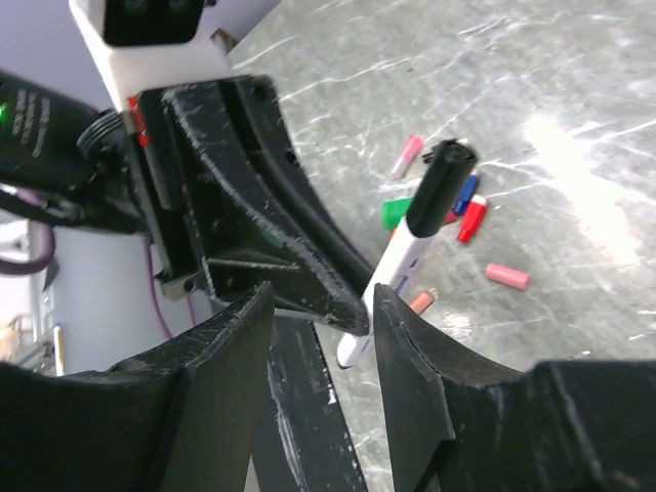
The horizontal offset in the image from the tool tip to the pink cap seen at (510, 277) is 5.4 inches right.
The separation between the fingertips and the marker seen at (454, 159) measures 2.7 inches.
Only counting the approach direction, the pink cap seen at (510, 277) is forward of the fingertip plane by 3.8 inches.
